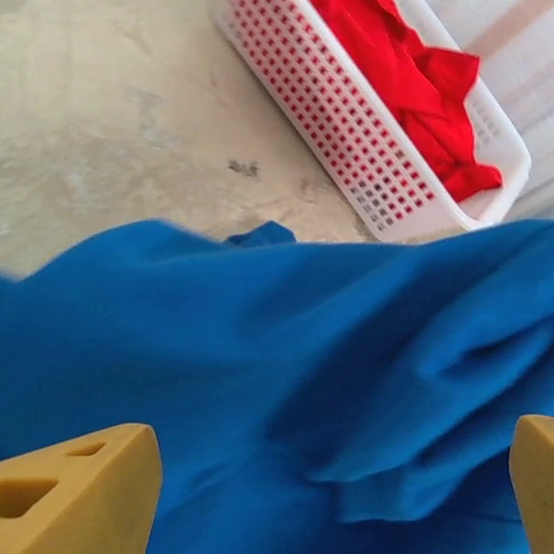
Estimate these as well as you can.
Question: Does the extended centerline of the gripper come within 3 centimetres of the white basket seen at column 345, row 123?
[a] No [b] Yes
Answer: b

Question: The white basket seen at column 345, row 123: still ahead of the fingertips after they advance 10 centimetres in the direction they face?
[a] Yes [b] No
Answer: a

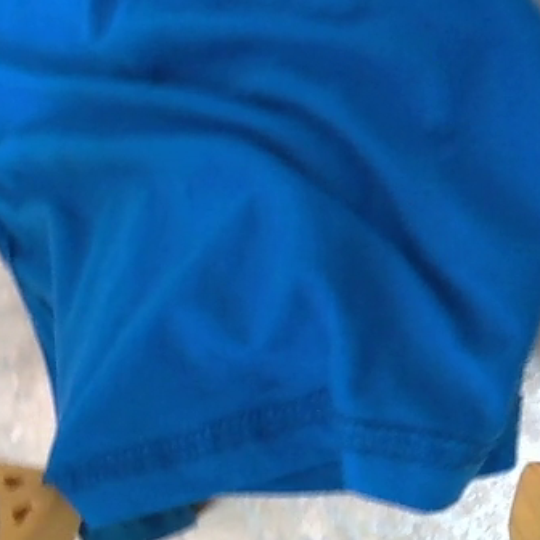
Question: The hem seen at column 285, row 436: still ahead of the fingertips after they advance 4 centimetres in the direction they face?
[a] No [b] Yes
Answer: b

